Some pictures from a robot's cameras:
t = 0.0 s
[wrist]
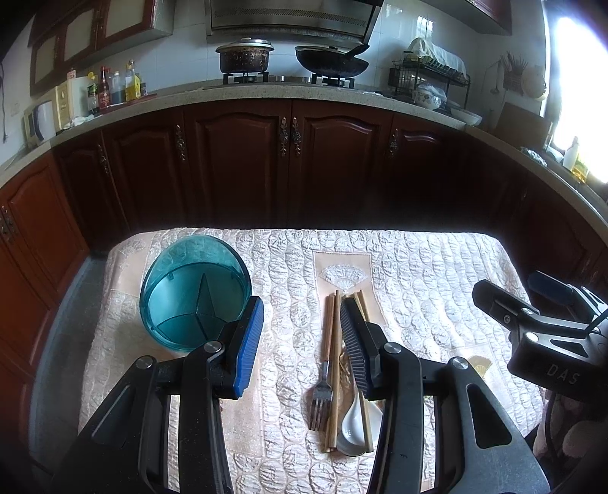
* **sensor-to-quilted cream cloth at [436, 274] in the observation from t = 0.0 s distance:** 381 mm
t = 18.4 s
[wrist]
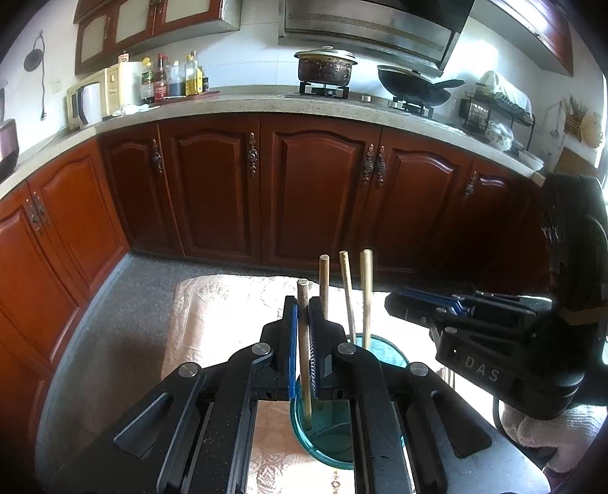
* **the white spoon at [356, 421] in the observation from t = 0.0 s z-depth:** 211 mm
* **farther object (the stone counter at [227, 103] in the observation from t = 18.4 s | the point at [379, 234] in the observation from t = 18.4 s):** The point at [379, 234] in the observation from t = 18.4 s
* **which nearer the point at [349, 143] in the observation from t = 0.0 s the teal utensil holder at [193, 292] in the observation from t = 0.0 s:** The teal utensil holder at [193, 292] in the observation from t = 0.0 s
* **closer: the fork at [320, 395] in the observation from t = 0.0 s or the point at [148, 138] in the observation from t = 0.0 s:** The fork at [320, 395] in the observation from t = 0.0 s
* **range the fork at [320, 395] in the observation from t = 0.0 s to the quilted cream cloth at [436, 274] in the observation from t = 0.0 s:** 297 mm
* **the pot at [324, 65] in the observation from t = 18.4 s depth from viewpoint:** 663 mm
